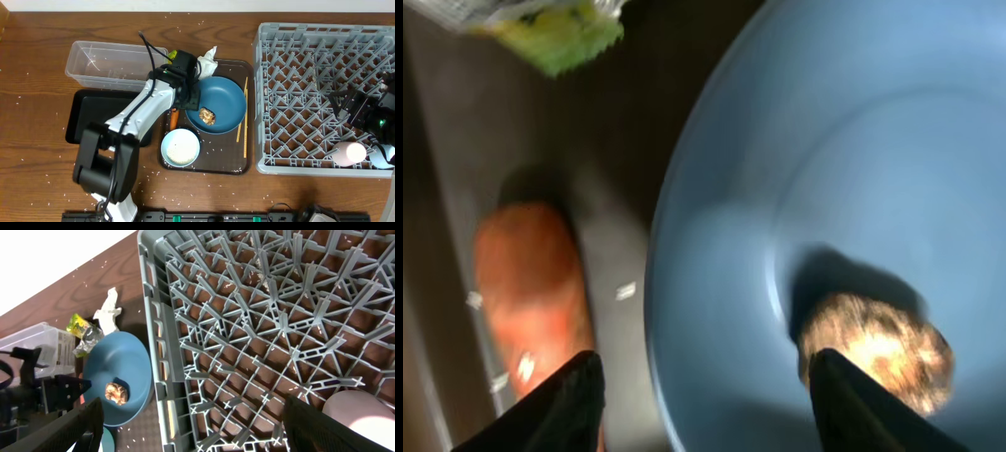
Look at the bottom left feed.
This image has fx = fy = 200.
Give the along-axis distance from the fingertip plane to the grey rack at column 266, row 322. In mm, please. 270 mm.
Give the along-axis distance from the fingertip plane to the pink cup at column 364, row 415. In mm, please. 86 mm.
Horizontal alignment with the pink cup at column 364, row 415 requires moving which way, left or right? Right.
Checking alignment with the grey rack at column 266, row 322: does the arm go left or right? Right.
